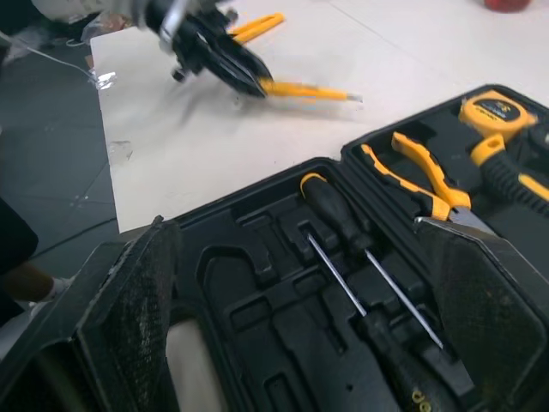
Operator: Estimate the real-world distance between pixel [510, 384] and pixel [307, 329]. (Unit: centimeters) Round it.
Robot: 16 centimetres
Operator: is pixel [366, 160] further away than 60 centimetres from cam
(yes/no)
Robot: no
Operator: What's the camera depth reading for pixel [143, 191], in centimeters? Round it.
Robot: 34 centimetres
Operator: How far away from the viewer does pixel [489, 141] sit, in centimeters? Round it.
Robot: 28 centimetres
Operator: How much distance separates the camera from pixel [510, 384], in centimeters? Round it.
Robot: 6 centimetres
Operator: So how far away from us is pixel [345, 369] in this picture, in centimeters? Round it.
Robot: 19 centimetres
